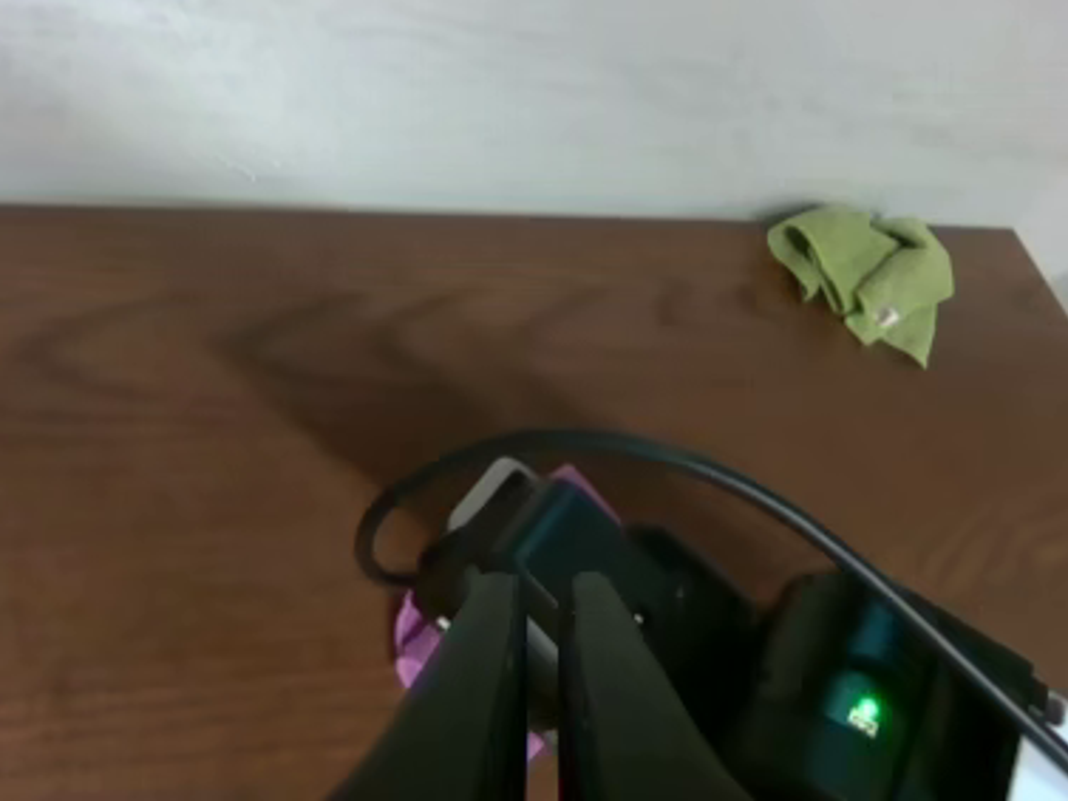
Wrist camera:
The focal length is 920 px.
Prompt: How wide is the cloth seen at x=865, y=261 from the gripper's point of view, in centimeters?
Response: 9.8 cm.

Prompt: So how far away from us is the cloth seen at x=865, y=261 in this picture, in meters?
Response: 0.815 m.

